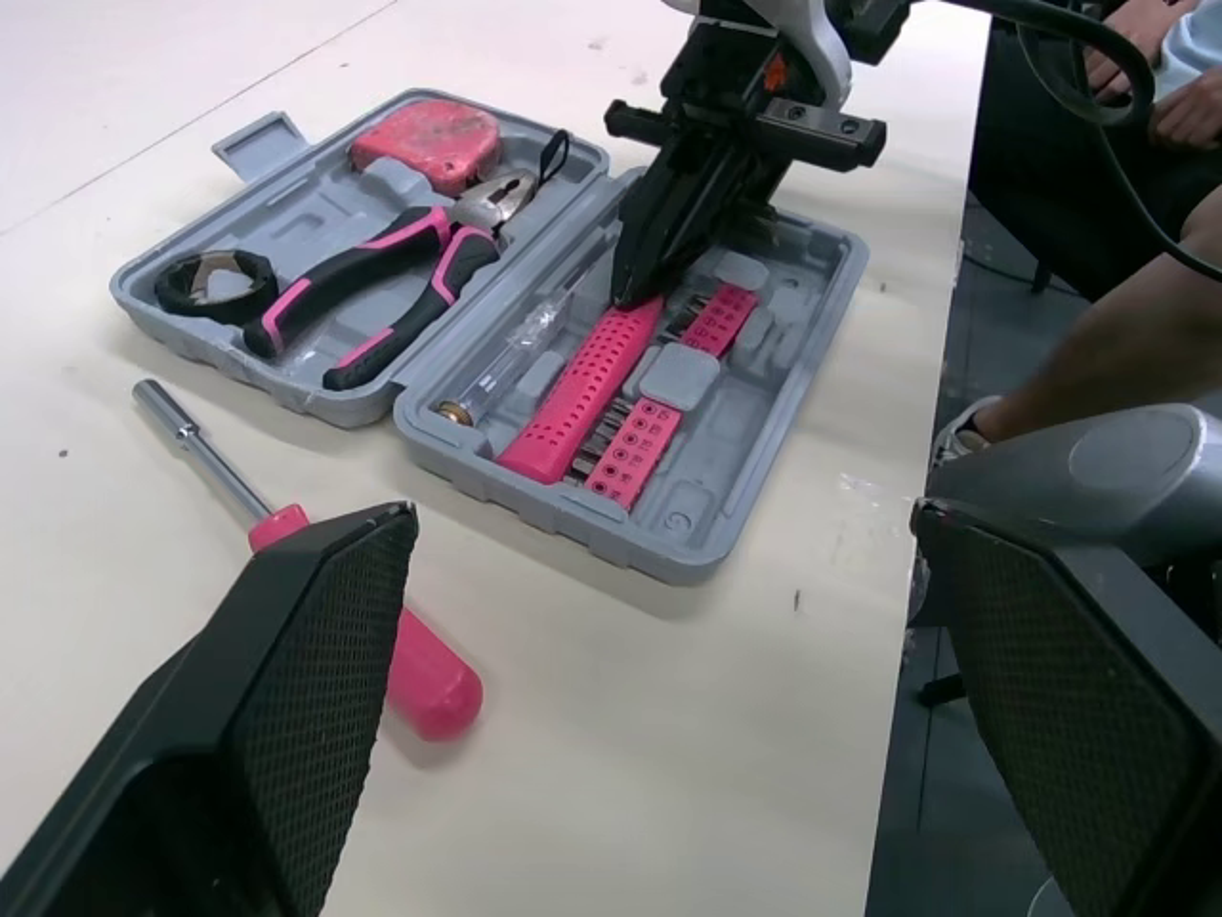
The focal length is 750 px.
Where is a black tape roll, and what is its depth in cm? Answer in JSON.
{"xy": [180, 287], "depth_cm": 28.3}
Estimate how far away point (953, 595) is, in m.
0.09
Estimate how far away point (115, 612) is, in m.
0.22
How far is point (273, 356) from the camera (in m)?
0.26
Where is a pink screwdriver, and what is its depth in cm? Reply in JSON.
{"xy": [434, 688], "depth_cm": 18.4}
